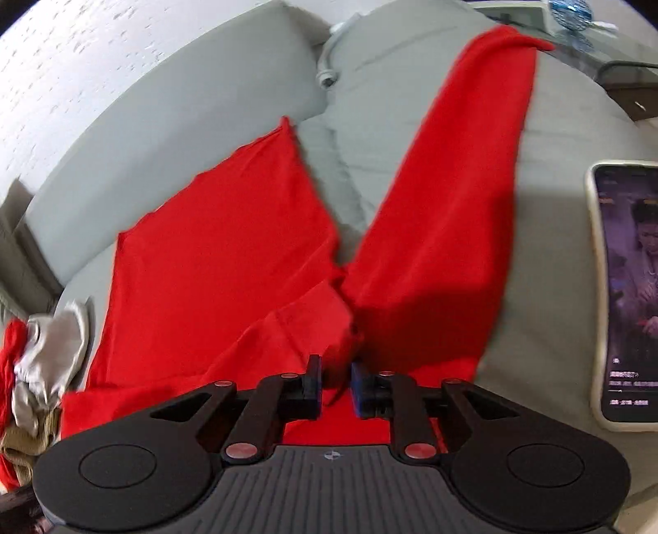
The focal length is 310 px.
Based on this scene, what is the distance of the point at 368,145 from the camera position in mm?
306

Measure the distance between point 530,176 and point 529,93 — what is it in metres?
0.095

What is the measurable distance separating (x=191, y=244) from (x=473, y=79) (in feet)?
1.227

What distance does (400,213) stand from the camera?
21.5 centimetres

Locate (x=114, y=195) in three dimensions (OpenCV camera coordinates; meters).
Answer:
(-0.471, -0.201, 0.514)

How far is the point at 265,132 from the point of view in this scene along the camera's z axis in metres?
0.480

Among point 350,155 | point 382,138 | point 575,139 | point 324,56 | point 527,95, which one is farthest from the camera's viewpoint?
point 324,56

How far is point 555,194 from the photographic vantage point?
158 mm

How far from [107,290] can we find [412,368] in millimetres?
515

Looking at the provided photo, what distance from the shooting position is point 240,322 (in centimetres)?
25.3

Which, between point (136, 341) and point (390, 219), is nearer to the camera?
point (390, 219)

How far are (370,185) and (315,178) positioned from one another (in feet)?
0.321

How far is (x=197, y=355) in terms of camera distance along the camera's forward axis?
0.249 m

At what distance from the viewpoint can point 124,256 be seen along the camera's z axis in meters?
0.446

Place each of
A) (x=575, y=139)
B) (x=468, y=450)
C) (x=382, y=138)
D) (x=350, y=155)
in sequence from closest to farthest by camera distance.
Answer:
1. (x=468, y=450)
2. (x=575, y=139)
3. (x=382, y=138)
4. (x=350, y=155)

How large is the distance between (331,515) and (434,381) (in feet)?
0.445

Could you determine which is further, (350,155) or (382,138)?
(350,155)

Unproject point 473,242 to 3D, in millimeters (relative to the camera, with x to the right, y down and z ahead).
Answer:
(85, -28, 172)

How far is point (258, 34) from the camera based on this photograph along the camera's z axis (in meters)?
0.386

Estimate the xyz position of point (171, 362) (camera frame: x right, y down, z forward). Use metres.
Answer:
(-0.155, 0.070, 0.258)

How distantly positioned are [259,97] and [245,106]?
0.096 ft

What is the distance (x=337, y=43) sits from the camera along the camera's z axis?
1.451 ft

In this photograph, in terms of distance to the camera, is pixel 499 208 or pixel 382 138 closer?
pixel 499 208
